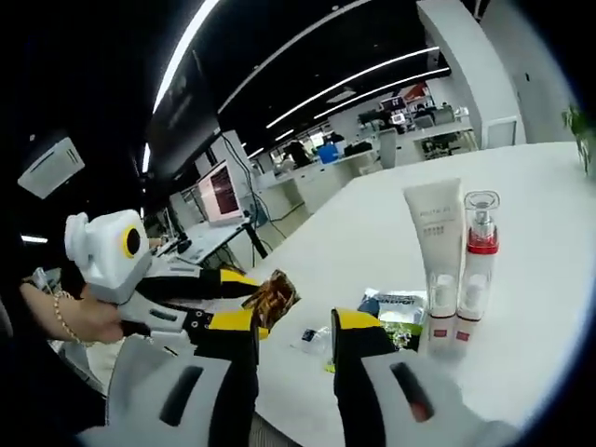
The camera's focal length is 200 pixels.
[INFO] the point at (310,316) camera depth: 335 millimetres.
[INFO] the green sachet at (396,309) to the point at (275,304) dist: 196 millimetres.
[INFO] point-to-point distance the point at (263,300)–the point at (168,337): 97 millimetres.
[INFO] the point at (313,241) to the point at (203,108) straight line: 562 millimetres.
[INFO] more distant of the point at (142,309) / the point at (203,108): The point at (203,108).
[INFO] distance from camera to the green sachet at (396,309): 249 millimetres.
